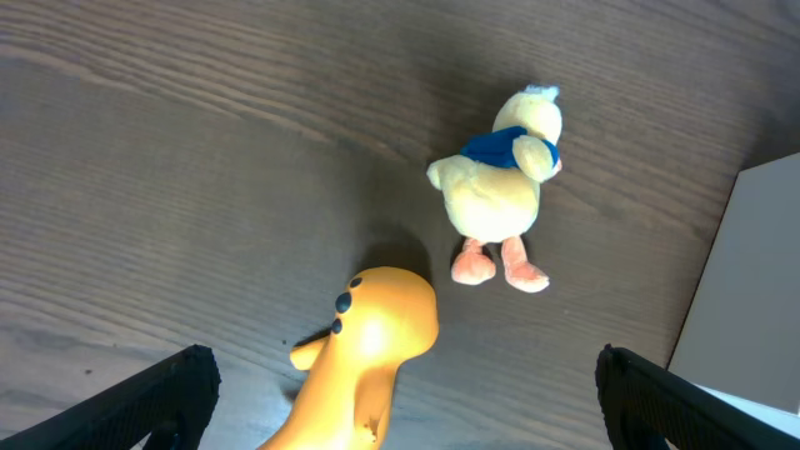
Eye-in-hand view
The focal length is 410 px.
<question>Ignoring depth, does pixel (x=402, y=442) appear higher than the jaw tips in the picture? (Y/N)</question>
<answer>N.</answer>
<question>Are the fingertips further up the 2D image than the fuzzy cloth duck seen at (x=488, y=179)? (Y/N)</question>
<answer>N.</answer>
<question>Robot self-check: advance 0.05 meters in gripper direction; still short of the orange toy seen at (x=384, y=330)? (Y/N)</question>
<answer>Y</answer>
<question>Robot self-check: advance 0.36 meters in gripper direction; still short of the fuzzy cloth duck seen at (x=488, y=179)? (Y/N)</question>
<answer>N</answer>
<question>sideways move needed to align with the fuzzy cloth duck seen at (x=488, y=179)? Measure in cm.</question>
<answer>Estimate: 5.4 centimeters right.</answer>
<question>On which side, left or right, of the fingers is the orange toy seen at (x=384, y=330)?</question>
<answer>My answer: left.</answer>
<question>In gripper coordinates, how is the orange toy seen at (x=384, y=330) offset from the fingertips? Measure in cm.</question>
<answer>The gripper should go 1.1 centimeters left, 9.1 centimeters down and 11.9 centimeters forward.</answer>
